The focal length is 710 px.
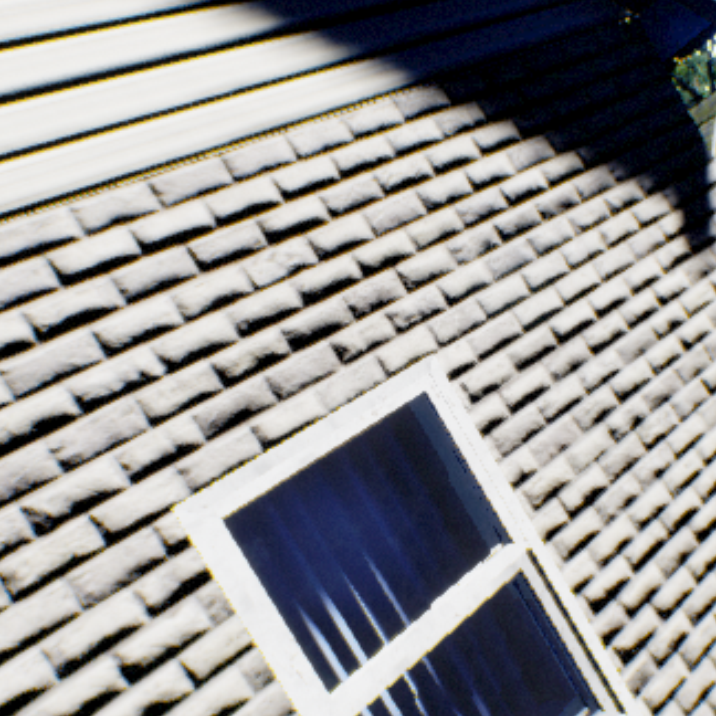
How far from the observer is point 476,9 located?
10.2 feet

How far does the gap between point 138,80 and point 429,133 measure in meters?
1.07

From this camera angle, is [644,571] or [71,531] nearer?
[71,531]

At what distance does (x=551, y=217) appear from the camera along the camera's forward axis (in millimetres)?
2971

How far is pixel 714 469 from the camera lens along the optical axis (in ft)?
9.77

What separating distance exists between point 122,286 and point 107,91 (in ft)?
2.09

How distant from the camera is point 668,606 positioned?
269cm

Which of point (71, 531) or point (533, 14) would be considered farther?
point (533, 14)

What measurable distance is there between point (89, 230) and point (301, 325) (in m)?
0.68

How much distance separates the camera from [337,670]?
2.45 metres

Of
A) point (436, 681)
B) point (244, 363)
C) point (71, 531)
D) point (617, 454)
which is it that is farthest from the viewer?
point (617, 454)

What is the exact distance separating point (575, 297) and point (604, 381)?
1.23ft

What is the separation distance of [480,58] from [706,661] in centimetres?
269

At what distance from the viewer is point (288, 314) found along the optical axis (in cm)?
240

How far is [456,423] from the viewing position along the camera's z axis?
2.53 m

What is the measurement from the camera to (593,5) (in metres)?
3.43

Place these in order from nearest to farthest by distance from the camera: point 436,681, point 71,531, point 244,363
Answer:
point 71,531 < point 244,363 < point 436,681

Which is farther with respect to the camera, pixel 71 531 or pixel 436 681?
pixel 436 681

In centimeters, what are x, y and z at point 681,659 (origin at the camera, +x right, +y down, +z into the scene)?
(131, 122, 265)

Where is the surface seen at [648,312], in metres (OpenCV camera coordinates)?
(1.31, -0.20, 3.06)

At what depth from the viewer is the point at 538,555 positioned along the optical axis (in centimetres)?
250

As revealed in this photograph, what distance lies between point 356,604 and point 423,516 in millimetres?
443

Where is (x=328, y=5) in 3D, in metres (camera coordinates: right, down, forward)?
(-0.09, -1.33, 2.79)
